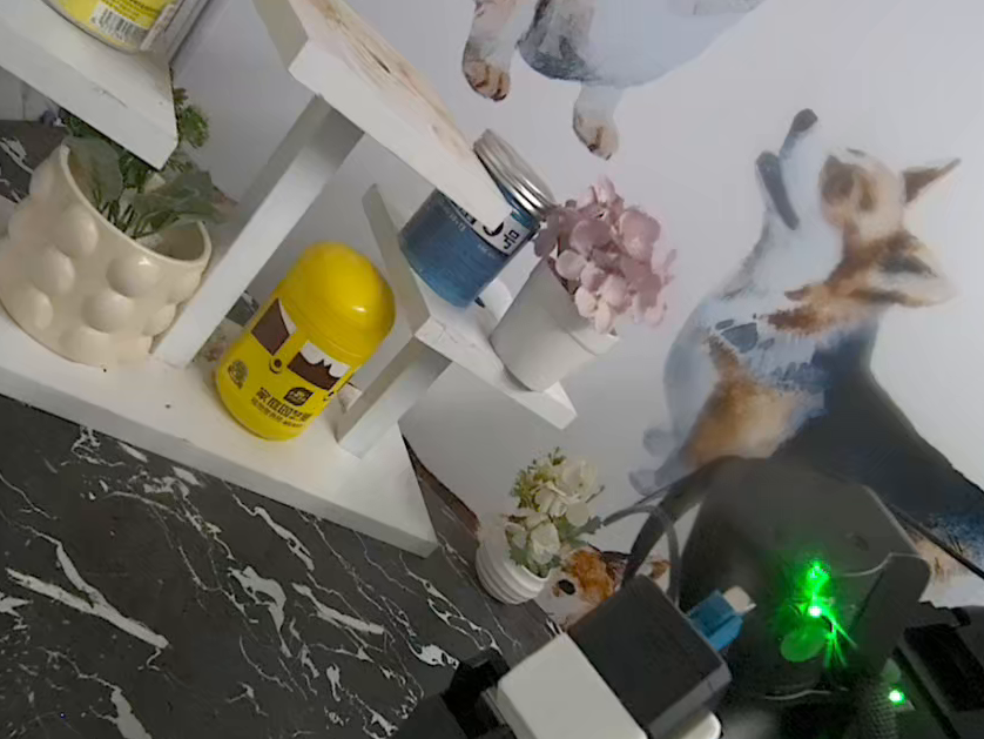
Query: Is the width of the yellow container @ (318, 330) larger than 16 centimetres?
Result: nope
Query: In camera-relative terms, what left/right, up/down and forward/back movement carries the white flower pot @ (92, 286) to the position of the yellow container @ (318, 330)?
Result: right: 10.9 centimetres / down: 1.1 centimetres / forward: 7.0 centimetres
